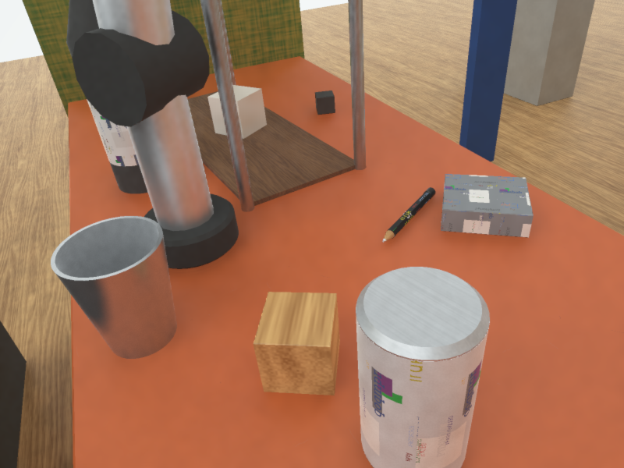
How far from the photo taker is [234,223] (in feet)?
1.63

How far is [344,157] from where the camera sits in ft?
2.10

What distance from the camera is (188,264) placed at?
1.550 feet

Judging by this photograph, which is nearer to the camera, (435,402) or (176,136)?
(435,402)

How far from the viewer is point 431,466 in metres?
0.27

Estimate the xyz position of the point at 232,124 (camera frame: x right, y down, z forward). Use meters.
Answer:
(-0.084, -0.115, 0.498)

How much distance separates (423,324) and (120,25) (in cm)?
31.4

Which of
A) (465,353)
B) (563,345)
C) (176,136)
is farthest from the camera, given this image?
(176,136)

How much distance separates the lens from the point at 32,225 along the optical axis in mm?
1819

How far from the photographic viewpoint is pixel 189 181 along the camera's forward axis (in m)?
0.45

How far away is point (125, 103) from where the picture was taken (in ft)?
1.27

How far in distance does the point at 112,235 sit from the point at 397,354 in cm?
27.2

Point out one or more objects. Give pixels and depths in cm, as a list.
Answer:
- box [487,205]: 47.9 cm
- block [299,343]: 31.7 cm
- can [419,366]: 21.8 cm
- pencil [409,214]: 50.9 cm

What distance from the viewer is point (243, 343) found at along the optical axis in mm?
391

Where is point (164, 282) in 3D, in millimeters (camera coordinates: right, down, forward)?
(-114, 38, 371)

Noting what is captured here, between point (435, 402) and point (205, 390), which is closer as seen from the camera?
point (435, 402)

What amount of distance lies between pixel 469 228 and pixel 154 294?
1.016 ft

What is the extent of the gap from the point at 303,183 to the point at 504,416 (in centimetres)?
35.8
